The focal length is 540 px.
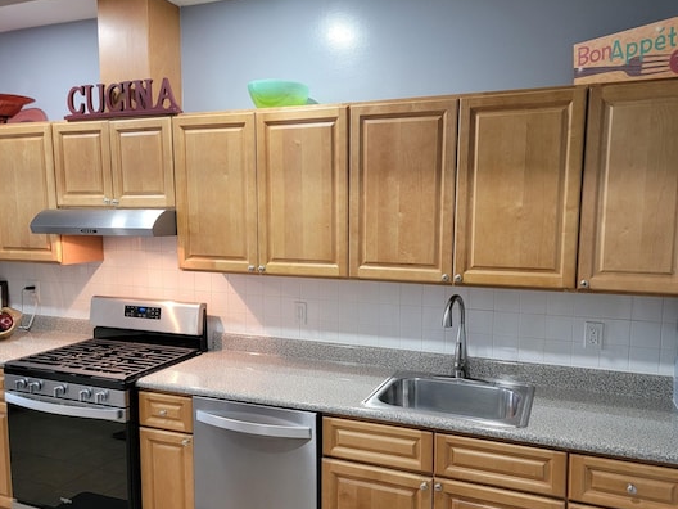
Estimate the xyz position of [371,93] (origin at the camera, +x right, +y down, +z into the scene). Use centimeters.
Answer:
(15, -76, 260)

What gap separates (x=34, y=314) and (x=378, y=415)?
2.55m

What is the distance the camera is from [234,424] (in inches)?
87.5

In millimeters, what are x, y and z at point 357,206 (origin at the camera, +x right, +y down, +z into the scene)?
(79, -204, 2327)

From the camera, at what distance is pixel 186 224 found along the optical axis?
2622 millimetres

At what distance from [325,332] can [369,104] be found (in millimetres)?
1152

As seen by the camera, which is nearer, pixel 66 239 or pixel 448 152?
pixel 448 152

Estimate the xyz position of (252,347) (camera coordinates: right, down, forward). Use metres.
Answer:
(-0.47, 0.50, 2.90)

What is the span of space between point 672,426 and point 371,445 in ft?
3.55

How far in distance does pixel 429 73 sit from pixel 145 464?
2.20 metres

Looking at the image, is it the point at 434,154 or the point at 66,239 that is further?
the point at 66,239

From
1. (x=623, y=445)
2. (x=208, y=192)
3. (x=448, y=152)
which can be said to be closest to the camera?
(x=623, y=445)

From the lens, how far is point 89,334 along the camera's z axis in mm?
3290

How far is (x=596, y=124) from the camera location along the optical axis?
6.50 ft

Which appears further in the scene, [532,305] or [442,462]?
[532,305]

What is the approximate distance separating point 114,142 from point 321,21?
117 cm

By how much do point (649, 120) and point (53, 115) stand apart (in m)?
3.14

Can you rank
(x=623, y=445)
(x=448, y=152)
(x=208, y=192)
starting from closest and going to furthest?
1. (x=623, y=445)
2. (x=448, y=152)
3. (x=208, y=192)

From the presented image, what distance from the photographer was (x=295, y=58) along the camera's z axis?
2.73 meters

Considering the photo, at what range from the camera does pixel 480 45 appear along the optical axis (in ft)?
7.90

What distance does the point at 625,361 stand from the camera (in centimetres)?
228

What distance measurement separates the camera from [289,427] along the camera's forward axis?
84.8 inches

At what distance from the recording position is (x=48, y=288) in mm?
3419
